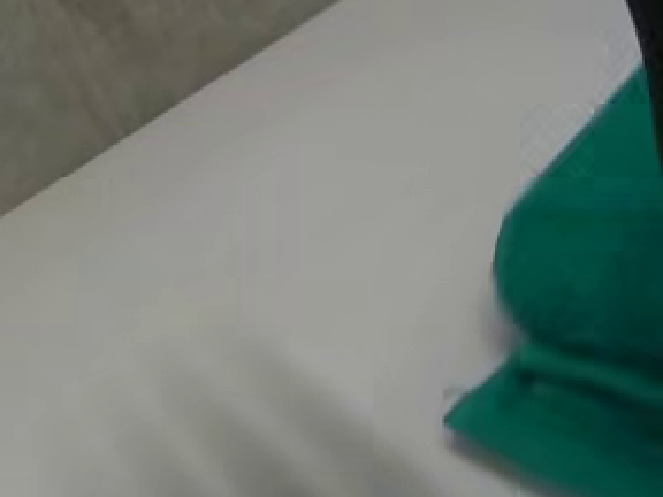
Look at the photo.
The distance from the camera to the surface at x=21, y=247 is 57.9cm.
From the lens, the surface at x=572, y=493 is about 24.8cm away.
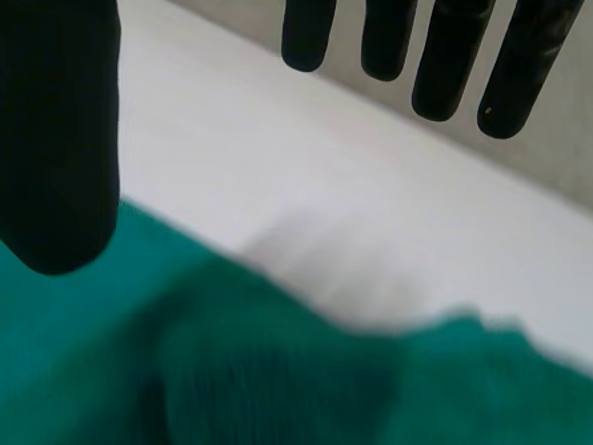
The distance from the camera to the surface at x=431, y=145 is 56.1cm.
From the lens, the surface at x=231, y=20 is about 65.5cm away.
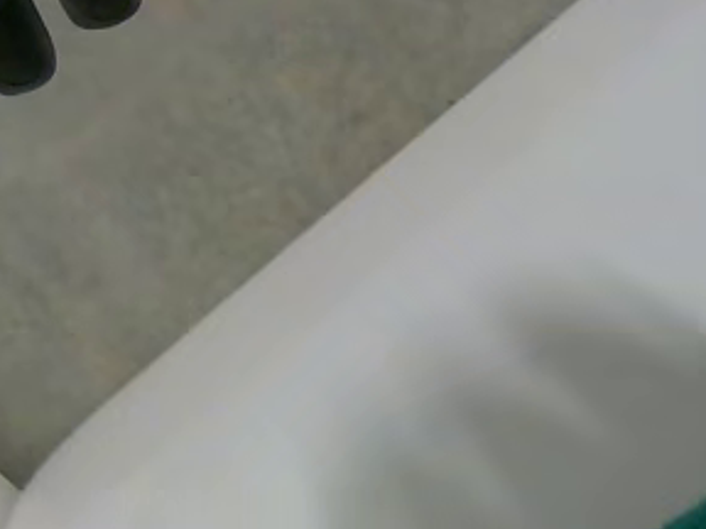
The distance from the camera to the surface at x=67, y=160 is 53.1cm.
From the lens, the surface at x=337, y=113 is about 54.2cm away.
